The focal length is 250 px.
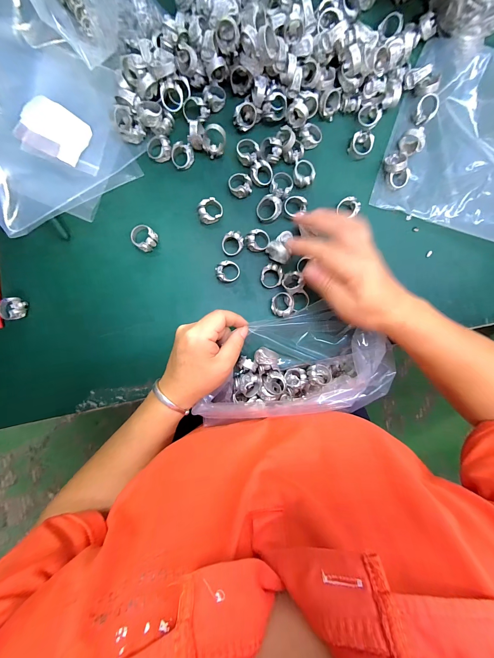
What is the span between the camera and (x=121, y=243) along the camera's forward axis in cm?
31.5

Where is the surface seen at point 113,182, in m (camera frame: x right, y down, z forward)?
(-0.162, -0.178, 0.308)

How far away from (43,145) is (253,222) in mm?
249

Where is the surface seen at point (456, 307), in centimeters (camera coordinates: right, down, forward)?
(28.3, -2.9, 34.3)

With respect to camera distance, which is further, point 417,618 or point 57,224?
point 57,224

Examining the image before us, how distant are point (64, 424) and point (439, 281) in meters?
1.339

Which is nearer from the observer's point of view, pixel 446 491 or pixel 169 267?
pixel 446 491

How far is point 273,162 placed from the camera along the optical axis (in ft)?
1.011

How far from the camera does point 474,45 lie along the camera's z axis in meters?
0.317

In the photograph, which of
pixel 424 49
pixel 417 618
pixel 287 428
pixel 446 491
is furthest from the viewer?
pixel 424 49

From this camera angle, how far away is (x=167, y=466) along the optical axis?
224 millimetres

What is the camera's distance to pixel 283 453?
0.217 meters

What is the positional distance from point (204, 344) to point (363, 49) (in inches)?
14.79

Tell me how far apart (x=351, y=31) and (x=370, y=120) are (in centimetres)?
8.7

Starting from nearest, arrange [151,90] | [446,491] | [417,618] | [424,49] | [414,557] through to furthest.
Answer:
[417,618], [414,557], [446,491], [151,90], [424,49]

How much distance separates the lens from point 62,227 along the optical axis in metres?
0.301

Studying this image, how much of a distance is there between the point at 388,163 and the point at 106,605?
472 mm

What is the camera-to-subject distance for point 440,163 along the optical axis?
0.331m

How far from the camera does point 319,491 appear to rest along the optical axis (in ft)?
0.598

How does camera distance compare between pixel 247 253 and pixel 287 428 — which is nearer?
pixel 287 428

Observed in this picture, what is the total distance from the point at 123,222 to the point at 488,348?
419mm

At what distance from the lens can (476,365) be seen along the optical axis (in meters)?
0.241

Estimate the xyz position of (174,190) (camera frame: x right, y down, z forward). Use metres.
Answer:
(-0.090, -0.172, 0.316)
